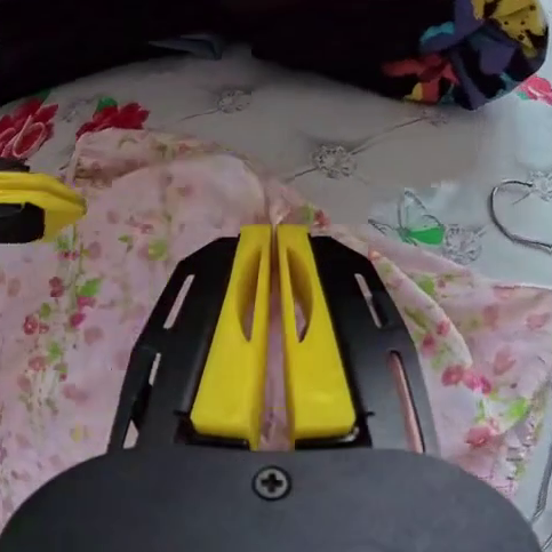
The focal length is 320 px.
**What's the depth of point (18, 367) in this frame (millimetres)?**
180mm

**Of the two, point (284, 31) and point (9, 417), which is closest to the camera?**
point (9, 417)

**Please determine whether point (480, 26) is closer to the camera than point (153, 458). Return a boolean.**
false

**Checking: how far is point (424, 190) from my camera right now (millimetres)?**
230mm

**At what distance from the camera does point (97, 376) appear (millimetres)?**
179mm

**Please determine how far apart point (9, 417) and point (424, 190) are. Use millimetres.**
356mm

**Give an estimate of the distance between point (18, 367) and point (153, 458). Use millimetres.**
208mm

**Estimate the true distance between point (480, 26) and point (97, 376). Use millimetres.**
391mm

